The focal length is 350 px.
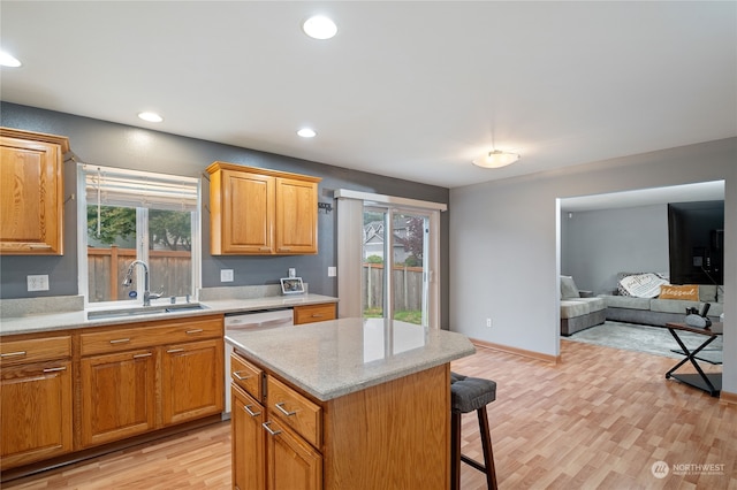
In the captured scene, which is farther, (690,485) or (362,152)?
(362,152)

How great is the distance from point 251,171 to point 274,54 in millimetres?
1497

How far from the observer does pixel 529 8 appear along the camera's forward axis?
1487 mm

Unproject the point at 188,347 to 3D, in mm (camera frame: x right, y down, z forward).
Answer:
(-1346, 770, 2613)

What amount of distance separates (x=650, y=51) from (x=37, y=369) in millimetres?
3884

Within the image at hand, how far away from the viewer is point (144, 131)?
2.95 metres

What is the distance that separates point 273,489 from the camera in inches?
58.3

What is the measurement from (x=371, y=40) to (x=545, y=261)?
3.68m

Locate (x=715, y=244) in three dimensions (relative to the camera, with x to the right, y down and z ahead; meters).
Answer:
(3.16, -0.01, 3.19)

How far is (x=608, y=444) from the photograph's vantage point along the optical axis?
2518mm

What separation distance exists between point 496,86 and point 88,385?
3243 mm

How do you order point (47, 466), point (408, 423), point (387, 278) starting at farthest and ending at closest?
point (387, 278) > point (47, 466) > point (408, 423)

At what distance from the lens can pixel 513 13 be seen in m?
1.52

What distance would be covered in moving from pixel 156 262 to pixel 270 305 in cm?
110

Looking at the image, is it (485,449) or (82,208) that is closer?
(485,449)

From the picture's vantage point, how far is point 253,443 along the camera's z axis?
162 cm

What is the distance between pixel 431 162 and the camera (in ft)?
13.3

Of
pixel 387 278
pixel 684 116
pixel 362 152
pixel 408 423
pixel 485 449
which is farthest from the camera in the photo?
pixel 387 278

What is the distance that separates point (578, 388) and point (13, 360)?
4548mm

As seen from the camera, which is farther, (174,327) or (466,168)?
(466,168)

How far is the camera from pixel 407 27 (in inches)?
64.1

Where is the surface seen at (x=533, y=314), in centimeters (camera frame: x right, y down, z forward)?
(213, 90, 452)

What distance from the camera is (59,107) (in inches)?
99.5
